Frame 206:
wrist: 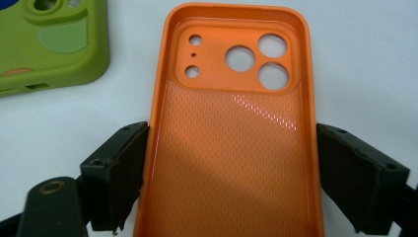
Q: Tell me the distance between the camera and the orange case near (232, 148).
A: approximately 3.5 inches
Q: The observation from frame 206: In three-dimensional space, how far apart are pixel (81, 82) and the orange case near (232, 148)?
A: approximately 3.4 inches
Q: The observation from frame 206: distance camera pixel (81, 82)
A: approximately 4.5 inches
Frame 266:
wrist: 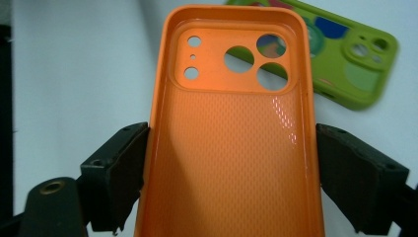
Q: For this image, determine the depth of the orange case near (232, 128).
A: approximately 3.6 inches
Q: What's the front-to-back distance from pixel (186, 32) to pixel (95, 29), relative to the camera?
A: approximately 4.1 inches
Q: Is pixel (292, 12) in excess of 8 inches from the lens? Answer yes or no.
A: no
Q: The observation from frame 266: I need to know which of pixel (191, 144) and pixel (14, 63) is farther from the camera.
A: pixel (14, 63)
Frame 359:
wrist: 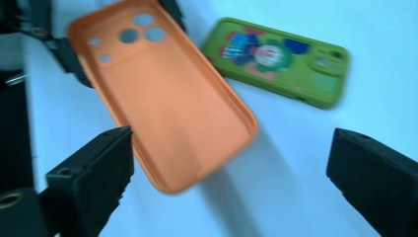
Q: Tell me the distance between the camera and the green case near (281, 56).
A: approximately 8.9 inches
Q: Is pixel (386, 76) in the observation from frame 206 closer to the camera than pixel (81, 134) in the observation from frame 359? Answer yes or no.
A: yes
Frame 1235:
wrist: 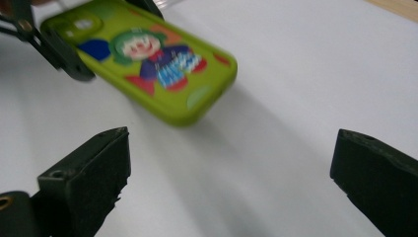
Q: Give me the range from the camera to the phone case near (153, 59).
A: approximately 6.2 inches
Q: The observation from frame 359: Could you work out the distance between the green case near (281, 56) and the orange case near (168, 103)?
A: approximately 5.4 inches
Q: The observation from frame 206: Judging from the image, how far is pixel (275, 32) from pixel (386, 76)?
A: approximately 2.6 inches
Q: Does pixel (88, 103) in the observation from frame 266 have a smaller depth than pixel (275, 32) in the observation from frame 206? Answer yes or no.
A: no
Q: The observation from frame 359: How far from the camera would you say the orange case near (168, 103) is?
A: approximately 6.1 inches
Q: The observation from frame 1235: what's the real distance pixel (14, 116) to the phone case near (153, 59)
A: approximately 8.0 inches
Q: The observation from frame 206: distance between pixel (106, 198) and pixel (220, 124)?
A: approximately 2.0 inches
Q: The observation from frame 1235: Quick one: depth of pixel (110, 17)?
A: approximately 7.2 inches
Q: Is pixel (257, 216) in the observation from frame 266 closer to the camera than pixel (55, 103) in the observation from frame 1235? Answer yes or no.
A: yes
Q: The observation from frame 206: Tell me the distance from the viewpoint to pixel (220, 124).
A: approximately 3.6 inches
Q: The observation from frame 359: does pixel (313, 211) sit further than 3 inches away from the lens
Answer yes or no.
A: yes
